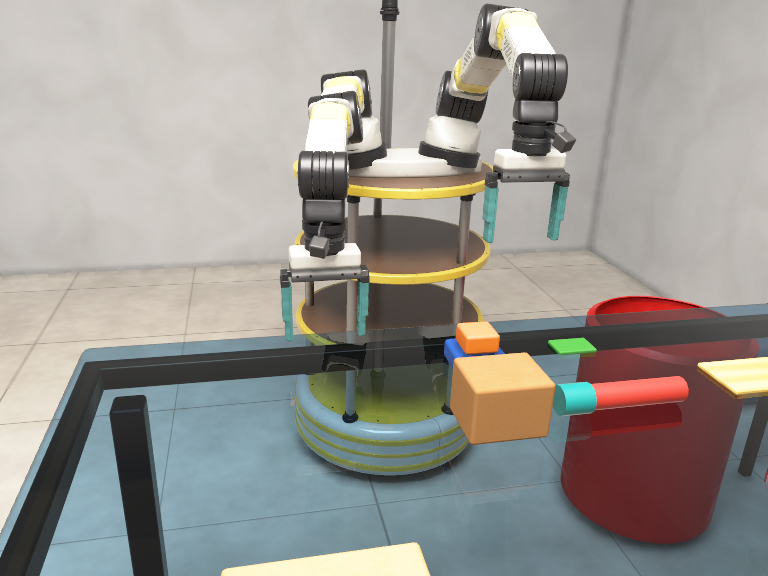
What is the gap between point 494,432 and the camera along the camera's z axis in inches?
35.45

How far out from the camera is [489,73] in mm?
1458

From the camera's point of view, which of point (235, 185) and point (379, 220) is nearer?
point (379, 220)

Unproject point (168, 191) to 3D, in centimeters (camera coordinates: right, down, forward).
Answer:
(-113.2, -50.7, 337.9)

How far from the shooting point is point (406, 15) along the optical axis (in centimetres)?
330.7

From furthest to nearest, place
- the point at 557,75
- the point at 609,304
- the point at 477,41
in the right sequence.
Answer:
the point at 609,304, the point at 477,41, the point at 557,75

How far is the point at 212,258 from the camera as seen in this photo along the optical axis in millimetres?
3564

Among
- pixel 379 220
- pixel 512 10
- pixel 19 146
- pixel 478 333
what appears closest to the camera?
pixel 478 333

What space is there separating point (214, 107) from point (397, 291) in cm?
171.4

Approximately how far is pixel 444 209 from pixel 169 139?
61.03 inches

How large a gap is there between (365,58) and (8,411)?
2306mm

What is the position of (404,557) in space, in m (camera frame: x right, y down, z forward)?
(0.018, 0.242, 0.578)

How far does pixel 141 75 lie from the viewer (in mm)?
3147

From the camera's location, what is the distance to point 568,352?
116.6 cm

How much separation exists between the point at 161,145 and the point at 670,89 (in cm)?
259.0

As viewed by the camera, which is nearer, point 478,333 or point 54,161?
point 478,333

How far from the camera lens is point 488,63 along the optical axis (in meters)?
1.402

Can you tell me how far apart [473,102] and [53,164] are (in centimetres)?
243.6

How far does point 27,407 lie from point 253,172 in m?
1.675

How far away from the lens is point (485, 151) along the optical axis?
12.049 feet

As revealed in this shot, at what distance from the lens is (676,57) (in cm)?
317.7

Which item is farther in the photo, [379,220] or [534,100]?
[379,220]

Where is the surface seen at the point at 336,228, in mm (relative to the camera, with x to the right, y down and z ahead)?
(-73, -91, 986)
